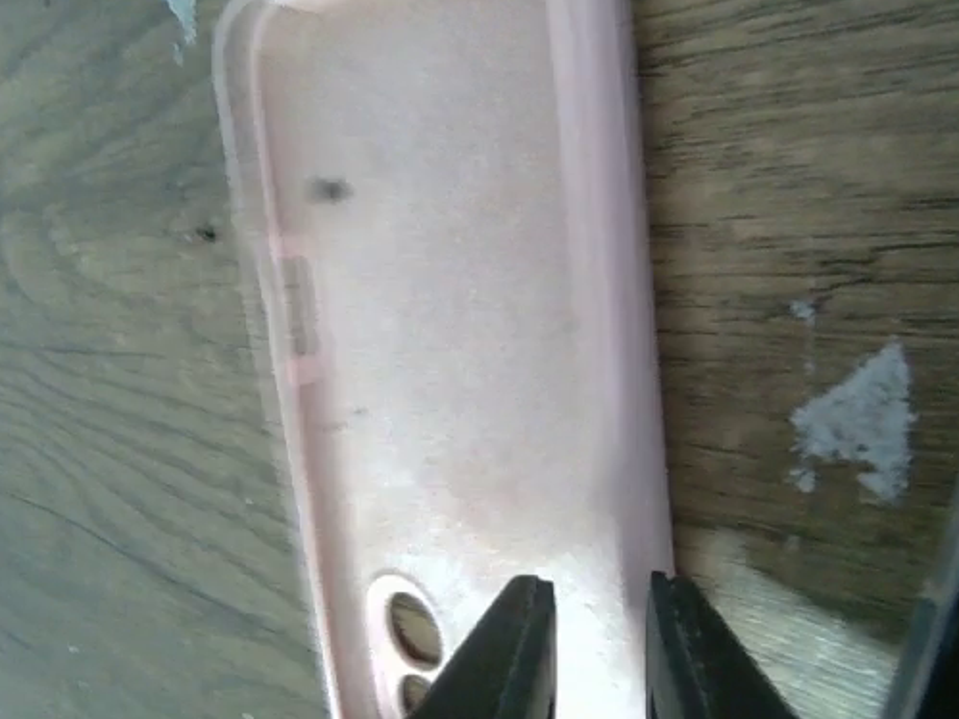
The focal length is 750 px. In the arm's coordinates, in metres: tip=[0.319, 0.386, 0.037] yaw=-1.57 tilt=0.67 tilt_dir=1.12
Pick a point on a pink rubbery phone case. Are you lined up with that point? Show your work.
Pink rubbery phone case: at (427, 97)
Spot straight below the gripper: (667, 574)
Gap right in the image ~ -0.043 m
Gap up in the image ~ 0.070 m
Image right, in the arm's axes = (cos(yaw), sin(yaw)) = (cos(-1.57), sin(-1.57)) = (0.001, -1.000)
Image up, in the arm's axes = (-sin(yaw), cos(yaw)) = (1.000, 0.001)
Move = gap right * image right + gap up * image up = -0.043 * (0.001, -1.000) + 0.070 * (1.000, 0.001) = (0.070, 0.043) m
Target = tip + move = (0.319, 0.386) + (0.070, 0.043) = (0.389, 0.429) m
Length of the move = sqrt(0.070**2 + 0.043**2) = 0.082 m
Lined up (within 0.02 m)? 0.082 >= 0.02, so no
